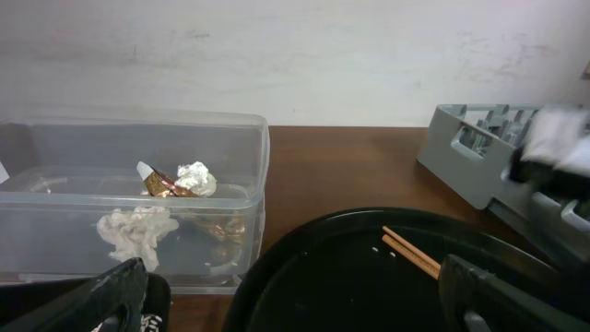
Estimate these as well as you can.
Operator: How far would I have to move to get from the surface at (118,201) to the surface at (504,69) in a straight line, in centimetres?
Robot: 78.1 centimetres
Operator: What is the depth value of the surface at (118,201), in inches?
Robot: 8.6 inches
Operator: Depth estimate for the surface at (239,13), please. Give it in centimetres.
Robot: 51.6 centimetres
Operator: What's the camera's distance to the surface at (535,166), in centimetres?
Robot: 18.3 centimetres
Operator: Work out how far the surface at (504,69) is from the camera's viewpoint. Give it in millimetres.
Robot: 661 millimetres
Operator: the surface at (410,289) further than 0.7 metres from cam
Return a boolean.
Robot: False
